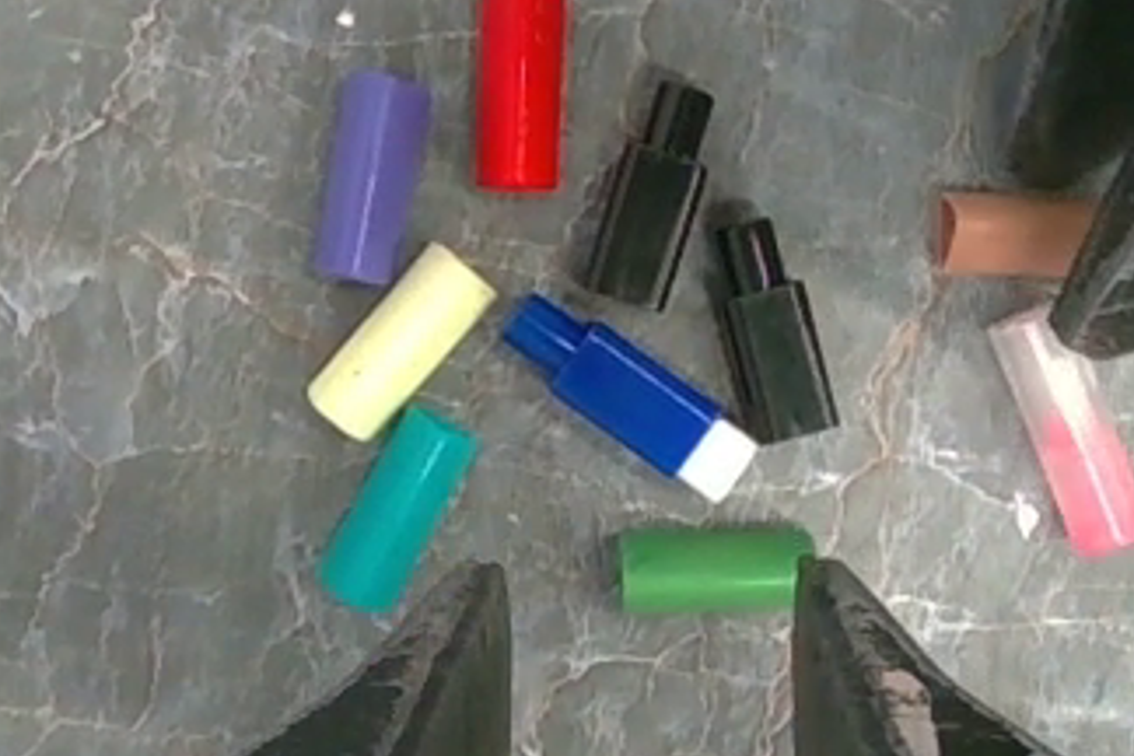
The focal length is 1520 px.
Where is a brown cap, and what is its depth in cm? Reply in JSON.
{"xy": [1009, 236], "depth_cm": 23.0}
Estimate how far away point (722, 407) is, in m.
0.24
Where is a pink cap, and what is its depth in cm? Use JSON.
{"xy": [1104, 509], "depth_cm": 23.6}
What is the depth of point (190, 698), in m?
0.23
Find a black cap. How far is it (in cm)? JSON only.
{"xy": [761, 299], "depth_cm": 22.5}
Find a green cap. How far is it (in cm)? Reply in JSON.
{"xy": [722, 568], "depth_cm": 22.9}
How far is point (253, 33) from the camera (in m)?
0.23
